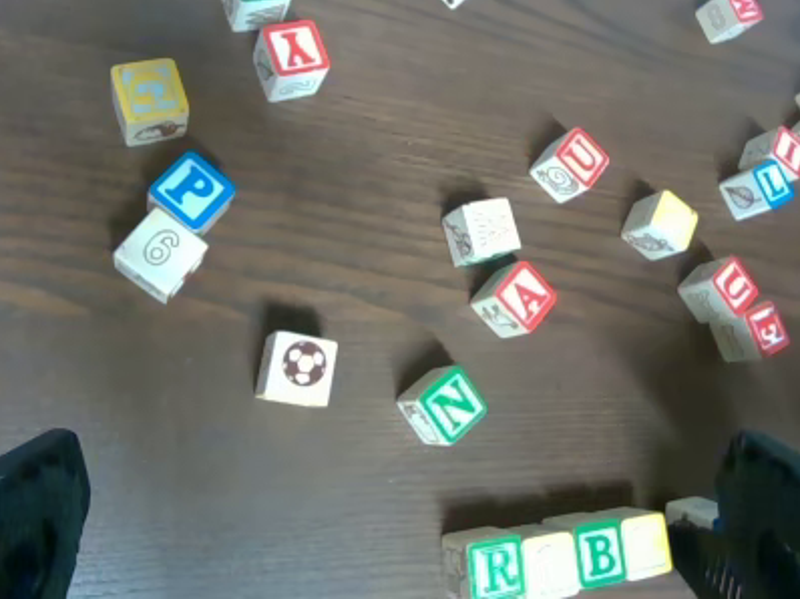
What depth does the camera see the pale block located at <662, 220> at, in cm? About 40.7 centimetres.
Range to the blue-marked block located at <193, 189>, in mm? About 307 millimetres.
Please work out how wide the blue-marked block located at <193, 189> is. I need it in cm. About 3.1 centimetres.
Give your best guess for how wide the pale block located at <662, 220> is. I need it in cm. About 4.1 centimetres.
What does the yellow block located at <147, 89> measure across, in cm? About 3.0 centimetres.
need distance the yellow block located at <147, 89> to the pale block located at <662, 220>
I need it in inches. About 12.1 inches.
